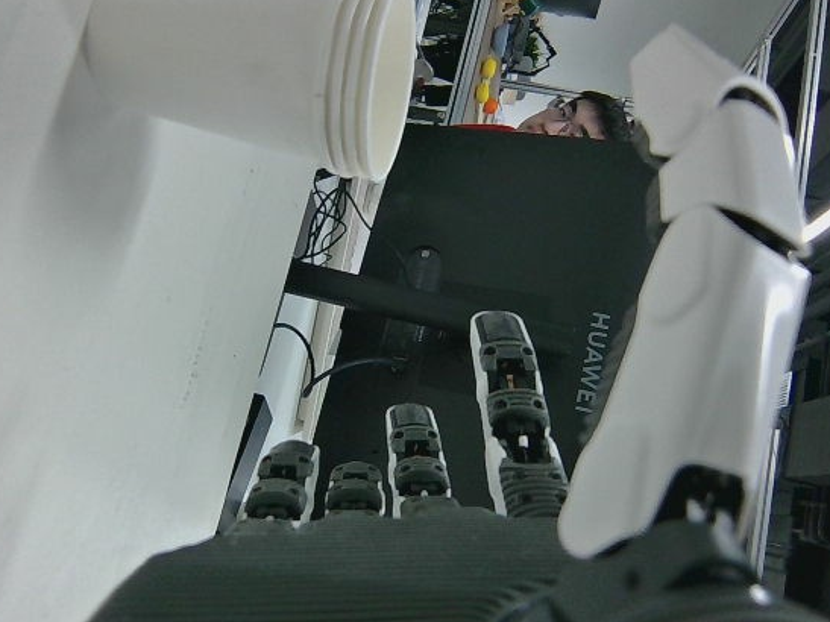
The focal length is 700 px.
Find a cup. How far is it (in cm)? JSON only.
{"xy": [298, 67], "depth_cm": 25.8}
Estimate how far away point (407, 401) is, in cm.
73.9
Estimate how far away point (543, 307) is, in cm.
73.9
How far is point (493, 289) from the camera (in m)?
0.757
